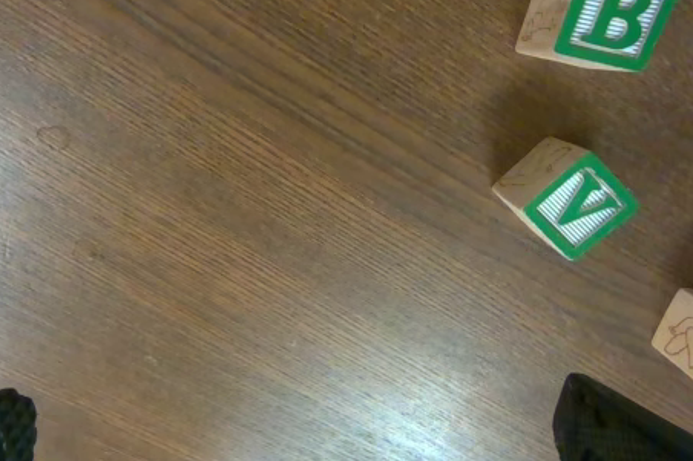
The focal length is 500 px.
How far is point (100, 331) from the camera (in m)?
0.236
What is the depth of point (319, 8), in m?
0.182
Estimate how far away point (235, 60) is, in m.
0.190
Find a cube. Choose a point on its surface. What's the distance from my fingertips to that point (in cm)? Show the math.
Where the fingertips would meet: at (275, 414), depth: about 9.5 cm
Cube: at (560, 189), depth: about 17.1 cm
Ahead = object depth - fingertip depth = 17.1 - 9.5 = 7.6 cm
Right of the fingertips: about 9.8 cm
Down from the fingertips: about -5.1 cm
Total distance = sqrt(ahead^2 + right^2 + down^2) = sqrt(7.6^2 + 9.8^2 + (-5.1)^2) = 13.4 cm
